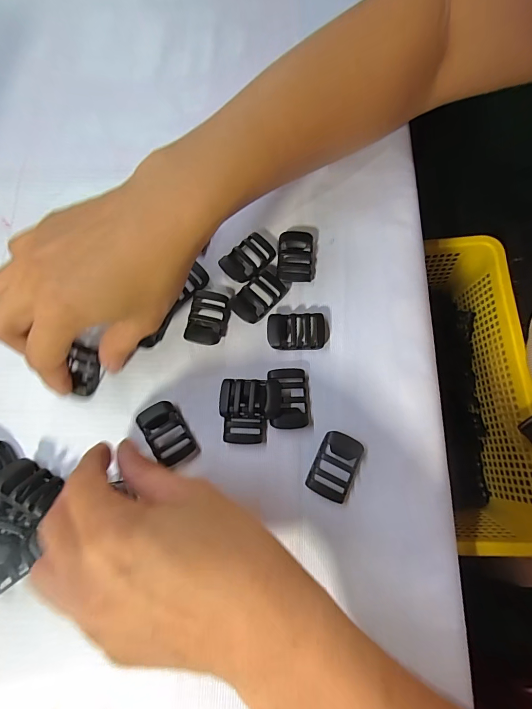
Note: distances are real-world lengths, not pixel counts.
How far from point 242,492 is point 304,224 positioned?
0.633 feet

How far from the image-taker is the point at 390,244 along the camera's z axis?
25.7cm

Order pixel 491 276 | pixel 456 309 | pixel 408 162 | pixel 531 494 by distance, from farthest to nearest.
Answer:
1. pixel 456 309
2. pixel 491 276
3. pixel 531 494
4. pixel 408 162

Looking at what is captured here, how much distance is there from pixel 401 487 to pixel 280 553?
4.03 inches

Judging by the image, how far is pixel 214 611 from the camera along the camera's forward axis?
4.88 inches

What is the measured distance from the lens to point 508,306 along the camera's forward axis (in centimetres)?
34.4

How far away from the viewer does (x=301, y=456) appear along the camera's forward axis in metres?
0.220

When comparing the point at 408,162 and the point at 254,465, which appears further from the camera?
the point at 408,162

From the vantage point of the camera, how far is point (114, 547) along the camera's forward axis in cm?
12.9

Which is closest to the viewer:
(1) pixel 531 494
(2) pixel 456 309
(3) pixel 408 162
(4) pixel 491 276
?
(3) pixel 408 162

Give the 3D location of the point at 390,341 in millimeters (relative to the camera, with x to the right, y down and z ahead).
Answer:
(83, -9, 235)

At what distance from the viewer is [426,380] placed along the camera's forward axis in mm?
232

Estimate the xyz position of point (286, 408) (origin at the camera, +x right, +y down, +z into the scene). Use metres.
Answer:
(0.013, 0.034, 0.220)

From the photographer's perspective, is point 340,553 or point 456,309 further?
point 456,309

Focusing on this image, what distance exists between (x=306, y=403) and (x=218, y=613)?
0.123m

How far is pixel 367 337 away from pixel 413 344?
3.1 cm

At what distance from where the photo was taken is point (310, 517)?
20.9 centimetres

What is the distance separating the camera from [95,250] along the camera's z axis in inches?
6.34

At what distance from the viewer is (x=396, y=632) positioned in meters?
0.196

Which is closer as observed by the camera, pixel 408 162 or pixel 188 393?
pixel 188 393

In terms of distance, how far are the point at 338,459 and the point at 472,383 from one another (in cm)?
26.6

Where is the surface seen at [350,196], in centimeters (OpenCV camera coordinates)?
(6.5, -12.1, 27.0)

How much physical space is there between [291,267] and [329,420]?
0.108 m
